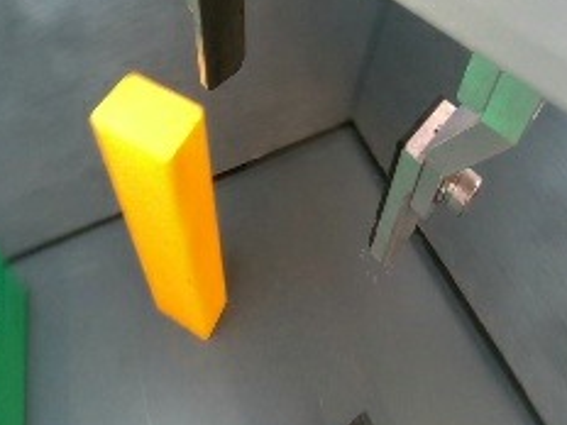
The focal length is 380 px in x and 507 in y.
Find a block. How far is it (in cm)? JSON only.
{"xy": [152, 140], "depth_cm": 18.3}
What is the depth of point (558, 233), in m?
0.269
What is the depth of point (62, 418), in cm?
26.9
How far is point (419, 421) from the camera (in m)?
0.271
